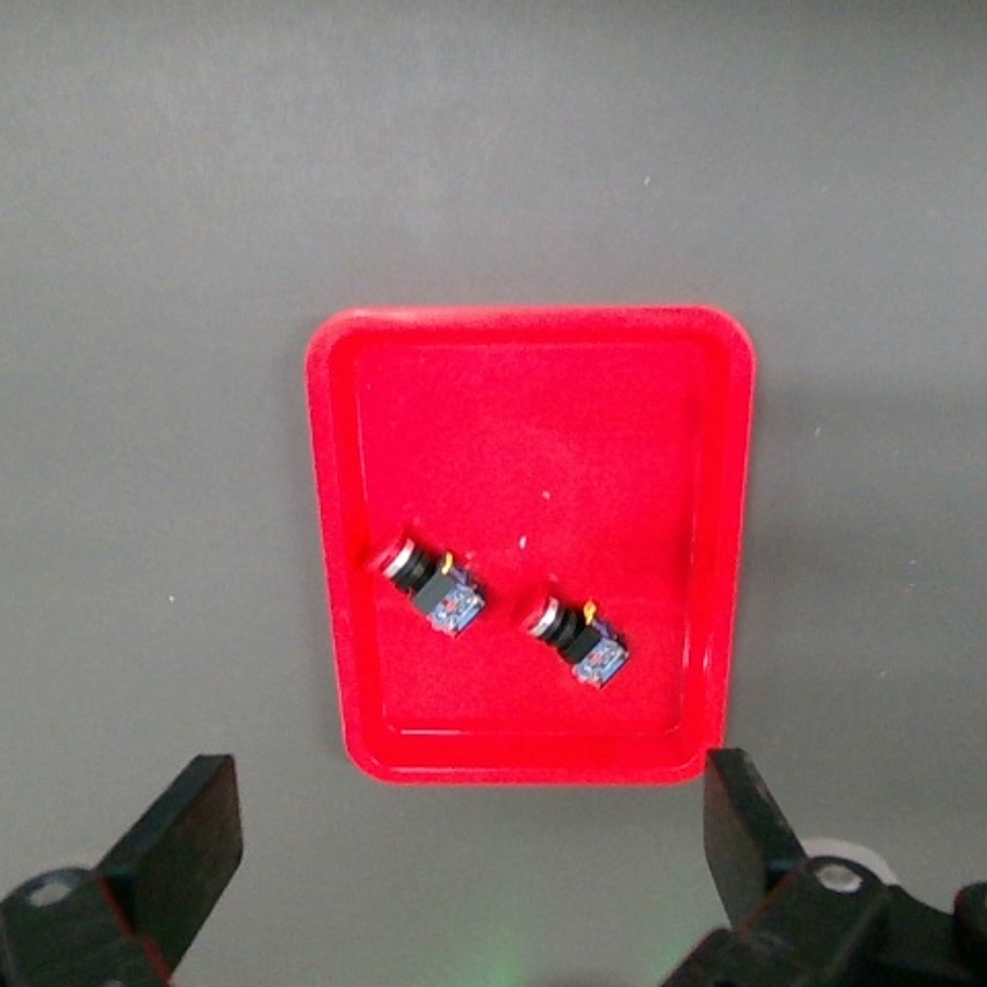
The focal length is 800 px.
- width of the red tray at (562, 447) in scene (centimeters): 26.7
